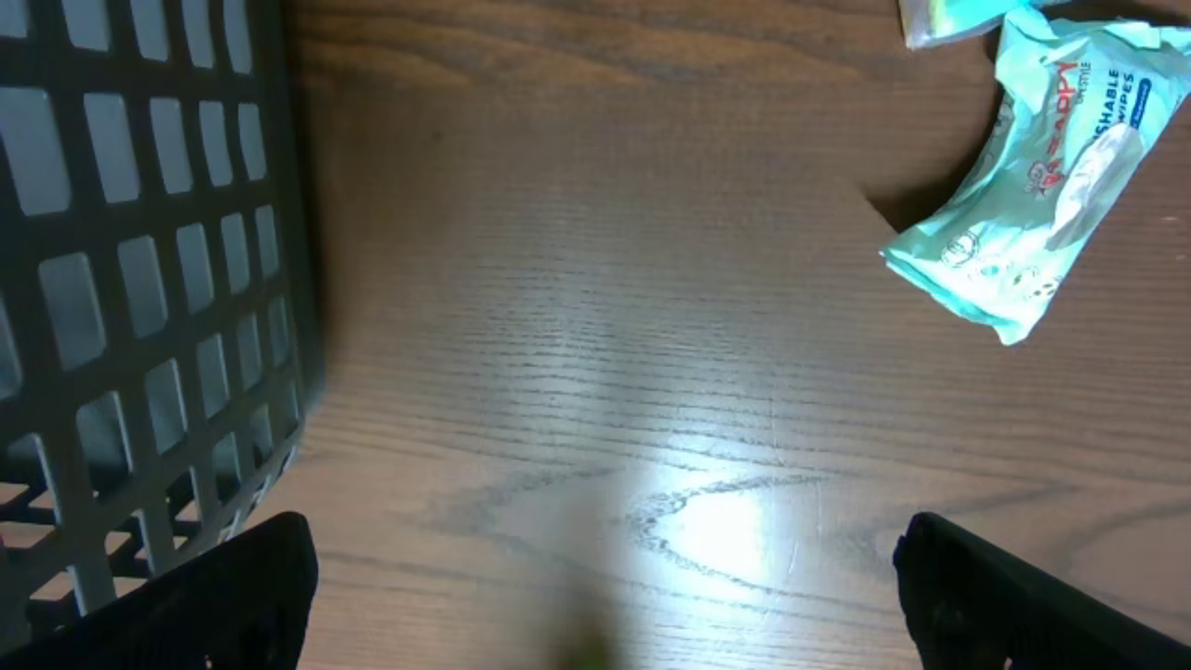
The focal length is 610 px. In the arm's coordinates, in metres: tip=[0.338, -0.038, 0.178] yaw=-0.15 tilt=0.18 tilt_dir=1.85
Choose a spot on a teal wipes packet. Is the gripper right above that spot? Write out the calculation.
Teal wipes packet: at (1093, 77)
Where the gripper would land: (629, 290)
Error right in the image ≈ 0.152 m
Error up in the image ≈ 0.087 m
Image right, in the arm's axes = (cos(yaw), sin(yaw)) = (cos(-0.15), sin(-0.15)) = (0.989, -0.149)
Image up, in the arm's axes = (-sin(yaw), cos(yaw)) = (0.149, 0.989)
Move = error right × image right + error up × image up = 0.152 × (0.989, -0.149) + 0.087 × (0.149, 0.989) = (0.163, 0.063) m
New position = tip + move = (0.338, -0.038) + (0.163, 0.063) = (0.501, 0.025) m
Distance to move = √(0.163² + 0.063²) = 0.175 m
Lined up (within 0.02 m)? 0.175 ≥ 0.02, so no
